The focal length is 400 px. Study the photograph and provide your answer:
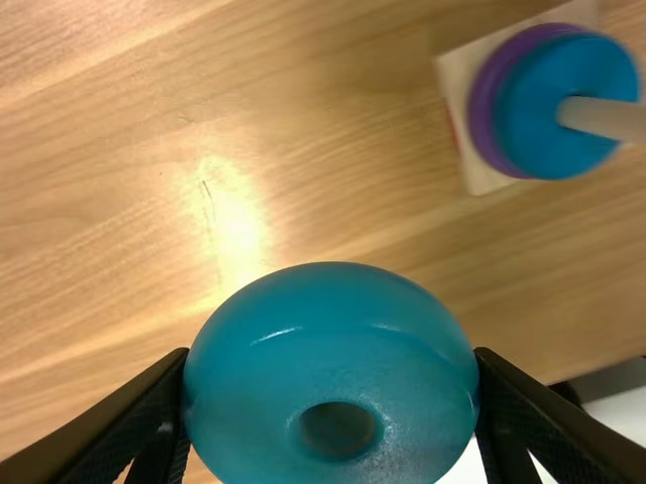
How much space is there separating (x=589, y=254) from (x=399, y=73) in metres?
0.191

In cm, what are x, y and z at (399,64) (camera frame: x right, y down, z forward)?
(4.2, -10.1, 22.6)

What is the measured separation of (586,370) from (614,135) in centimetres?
24.8

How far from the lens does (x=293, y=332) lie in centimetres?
7.2

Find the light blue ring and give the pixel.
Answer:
[333, 333]

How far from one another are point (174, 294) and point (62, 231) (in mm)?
81

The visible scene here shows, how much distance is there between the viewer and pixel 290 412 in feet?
0.248

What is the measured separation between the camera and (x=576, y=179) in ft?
0.851

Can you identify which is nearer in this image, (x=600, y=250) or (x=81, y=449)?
(x=81, y=449)

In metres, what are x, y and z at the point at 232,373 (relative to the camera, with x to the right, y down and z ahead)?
(-0.018, 0.025, 0.074)

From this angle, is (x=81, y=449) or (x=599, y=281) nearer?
(x=81, y=449)

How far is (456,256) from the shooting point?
277 mm

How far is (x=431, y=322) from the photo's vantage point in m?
0.077

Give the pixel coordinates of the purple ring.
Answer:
(487, 111)

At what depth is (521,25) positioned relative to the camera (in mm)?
206

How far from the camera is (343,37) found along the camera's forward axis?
0.717 ft

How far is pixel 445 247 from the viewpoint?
274 millimetres

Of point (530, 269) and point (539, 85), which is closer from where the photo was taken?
point (539, 85)

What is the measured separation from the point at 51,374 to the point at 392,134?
30.5 cm
